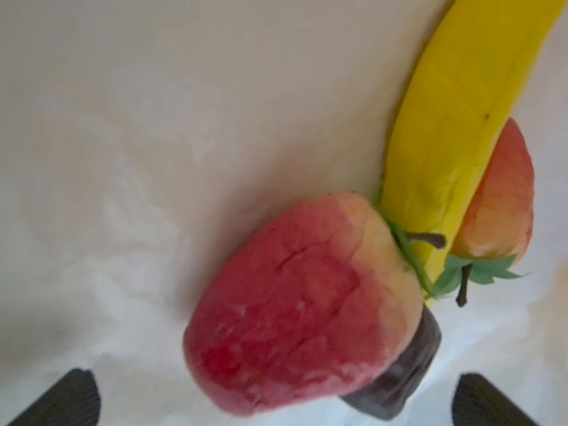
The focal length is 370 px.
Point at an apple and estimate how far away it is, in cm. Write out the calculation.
Pixel: (300, 307)
Opposite edges: (196, 383), (398, 250)
Span in pixels = sqrt((398 - 196)^2 + (383 - 250)^2) = 242 px
Physical span: about 6.4 cm
Depth = focal length * physical span / span in pixels = 370 * 6.4 / 242 = 9.8 cm
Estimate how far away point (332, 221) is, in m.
0.104
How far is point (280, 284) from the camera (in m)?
0.097
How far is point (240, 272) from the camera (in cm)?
10.0
